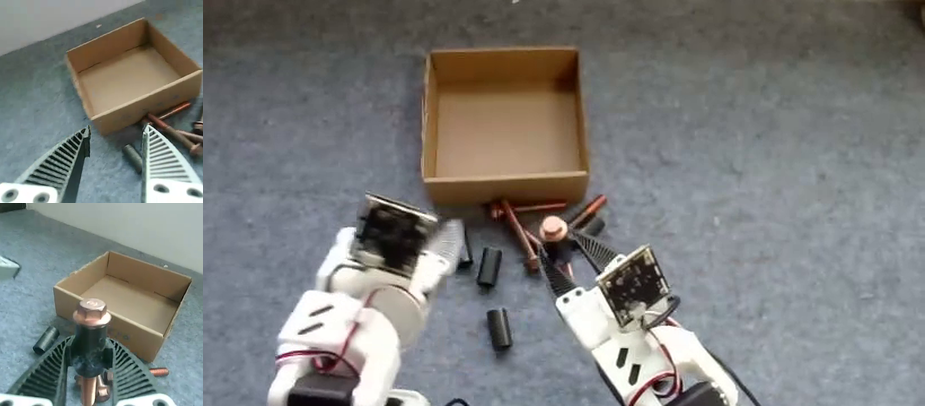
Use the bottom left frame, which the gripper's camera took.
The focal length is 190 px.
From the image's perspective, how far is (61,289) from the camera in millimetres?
248

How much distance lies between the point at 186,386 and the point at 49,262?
33.7 cm

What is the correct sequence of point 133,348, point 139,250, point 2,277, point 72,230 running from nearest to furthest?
point 2,277, point 133,348, point 139,250, point 72,230

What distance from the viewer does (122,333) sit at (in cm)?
22.7

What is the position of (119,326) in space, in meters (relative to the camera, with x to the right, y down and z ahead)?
(0.021, 0.026, 0.224)

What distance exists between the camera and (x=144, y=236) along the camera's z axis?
465 mm

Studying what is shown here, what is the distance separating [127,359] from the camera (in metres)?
0.102

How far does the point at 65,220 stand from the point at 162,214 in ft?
1.014

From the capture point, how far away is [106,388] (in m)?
0.193

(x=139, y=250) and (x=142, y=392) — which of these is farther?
(x=139, y=250)

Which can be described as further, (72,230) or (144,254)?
(72,230)

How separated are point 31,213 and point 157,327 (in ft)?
1.957

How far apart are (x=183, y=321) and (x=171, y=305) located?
3.5 centimetres

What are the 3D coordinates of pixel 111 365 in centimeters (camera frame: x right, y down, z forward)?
(0.5, 3.5, 10.9)

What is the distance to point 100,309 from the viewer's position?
0.099 metres

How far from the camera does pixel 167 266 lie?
1.403ft

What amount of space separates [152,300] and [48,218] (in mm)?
485

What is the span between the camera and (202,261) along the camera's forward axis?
41.5cm

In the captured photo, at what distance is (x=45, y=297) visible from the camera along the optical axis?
0.316m

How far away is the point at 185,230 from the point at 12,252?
0.381m

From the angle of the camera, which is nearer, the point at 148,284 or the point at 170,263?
the point at 148,284

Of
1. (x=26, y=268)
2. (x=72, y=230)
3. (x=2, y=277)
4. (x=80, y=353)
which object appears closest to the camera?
(x=80, y=353)

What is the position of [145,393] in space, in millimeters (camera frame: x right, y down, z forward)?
(18, 37, 80)
